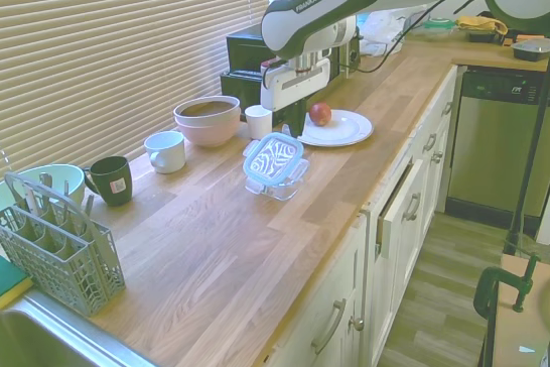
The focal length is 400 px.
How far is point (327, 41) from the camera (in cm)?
69.0
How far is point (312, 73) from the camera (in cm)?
86.6
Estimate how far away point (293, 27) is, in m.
0.63
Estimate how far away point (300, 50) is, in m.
0.66
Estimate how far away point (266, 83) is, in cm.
78.2
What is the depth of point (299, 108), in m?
0.88
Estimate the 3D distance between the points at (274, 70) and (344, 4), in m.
0.26
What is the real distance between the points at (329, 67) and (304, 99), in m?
0.09
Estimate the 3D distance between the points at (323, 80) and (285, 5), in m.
0.30
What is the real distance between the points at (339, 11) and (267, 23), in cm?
14.7
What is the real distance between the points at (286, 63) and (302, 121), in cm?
15.8
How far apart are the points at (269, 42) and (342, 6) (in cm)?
15.9
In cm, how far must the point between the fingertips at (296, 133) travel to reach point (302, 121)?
3.5
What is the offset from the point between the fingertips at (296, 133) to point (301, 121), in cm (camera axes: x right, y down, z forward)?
1.0, -2.7, -2.1
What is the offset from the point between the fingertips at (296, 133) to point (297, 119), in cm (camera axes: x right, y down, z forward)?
0.1, -3.1, -3.5
